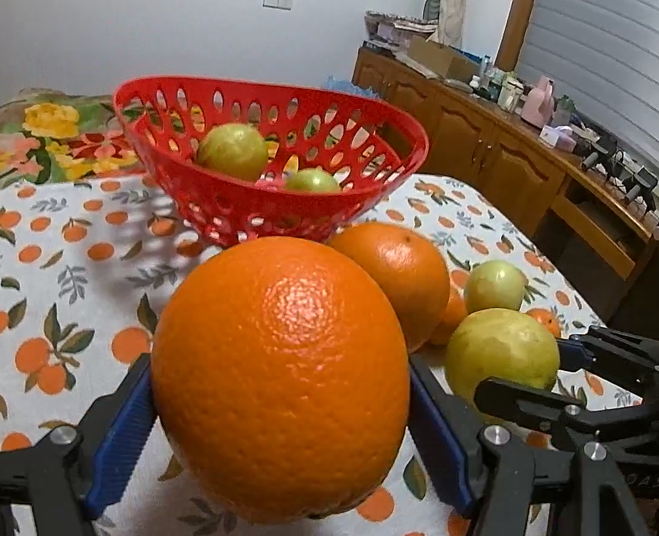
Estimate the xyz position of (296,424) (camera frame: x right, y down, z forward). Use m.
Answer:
(-0.006, 0.033, 0.073)

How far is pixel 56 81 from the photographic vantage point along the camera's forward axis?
1430mm

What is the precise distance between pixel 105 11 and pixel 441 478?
7.156 ft

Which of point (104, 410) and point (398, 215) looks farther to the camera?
point (398, 215)

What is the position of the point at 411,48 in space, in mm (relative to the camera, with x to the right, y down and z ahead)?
(473, -1159, 1719)

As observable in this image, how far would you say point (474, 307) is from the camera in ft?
0.89

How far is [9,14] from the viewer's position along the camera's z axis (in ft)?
3.33

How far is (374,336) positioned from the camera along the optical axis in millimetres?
90

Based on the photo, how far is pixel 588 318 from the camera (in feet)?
1.13

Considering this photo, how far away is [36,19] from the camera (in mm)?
1132

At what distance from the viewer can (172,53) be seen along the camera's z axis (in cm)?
166.7

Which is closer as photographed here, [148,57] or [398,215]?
[398,215]

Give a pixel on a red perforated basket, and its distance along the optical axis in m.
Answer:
[225, 202], 0.201 m

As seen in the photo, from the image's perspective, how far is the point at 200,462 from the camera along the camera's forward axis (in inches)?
2.99

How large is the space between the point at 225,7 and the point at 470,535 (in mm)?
2207

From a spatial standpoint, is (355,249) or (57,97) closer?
(355,249)

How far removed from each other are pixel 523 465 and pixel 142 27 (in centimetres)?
217.7

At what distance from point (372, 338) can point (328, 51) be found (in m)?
2.38
